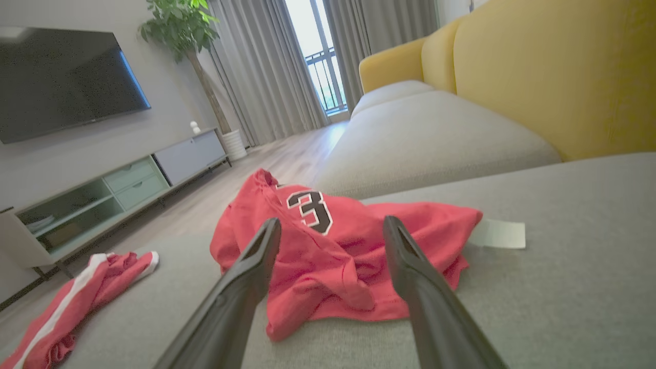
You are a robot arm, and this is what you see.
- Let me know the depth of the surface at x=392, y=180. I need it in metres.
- 0.571 metres
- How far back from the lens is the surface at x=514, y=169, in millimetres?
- 496 millimetres
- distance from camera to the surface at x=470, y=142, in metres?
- 0.560 metres
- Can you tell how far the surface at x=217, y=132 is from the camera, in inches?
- 115.5 inches
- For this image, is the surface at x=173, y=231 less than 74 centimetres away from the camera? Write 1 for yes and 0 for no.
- 0
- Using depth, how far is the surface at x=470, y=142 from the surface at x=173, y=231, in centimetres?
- 180.2 centimetres
